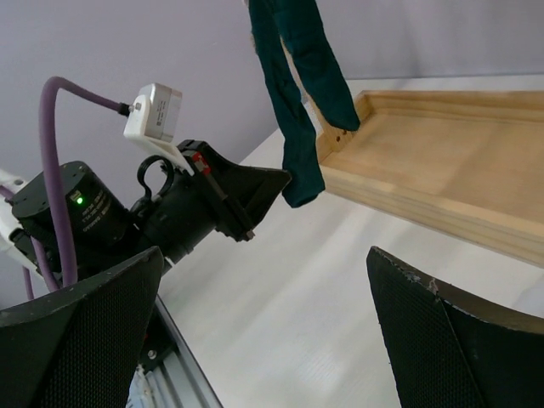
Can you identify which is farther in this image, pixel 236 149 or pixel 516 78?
pixel 236 149

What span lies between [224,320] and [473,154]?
0.448 m

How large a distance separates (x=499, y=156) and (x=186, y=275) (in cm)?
54.9

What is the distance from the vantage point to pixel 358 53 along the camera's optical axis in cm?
83.7

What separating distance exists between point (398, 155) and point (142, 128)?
0.452 metres

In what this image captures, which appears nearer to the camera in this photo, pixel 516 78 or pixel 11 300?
pixel 516 78

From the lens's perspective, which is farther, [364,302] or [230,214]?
[364,302]

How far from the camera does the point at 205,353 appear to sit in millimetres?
480

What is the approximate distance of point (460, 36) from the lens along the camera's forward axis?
626 millimetres

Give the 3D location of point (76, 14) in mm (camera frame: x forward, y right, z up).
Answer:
(650, -387, 379)

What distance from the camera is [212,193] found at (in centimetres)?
28.8

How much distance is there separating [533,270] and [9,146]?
34.31 inches

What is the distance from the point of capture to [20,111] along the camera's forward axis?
647mm

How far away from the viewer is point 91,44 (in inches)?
26.65

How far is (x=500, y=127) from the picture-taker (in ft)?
1.642

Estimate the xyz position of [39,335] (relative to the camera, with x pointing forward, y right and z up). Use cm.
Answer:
(7.0, -4.9, -2.7)

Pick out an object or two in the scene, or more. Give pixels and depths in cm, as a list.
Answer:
- taut teal sock (293, 110): 32.6 cm

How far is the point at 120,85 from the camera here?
2.384 ft
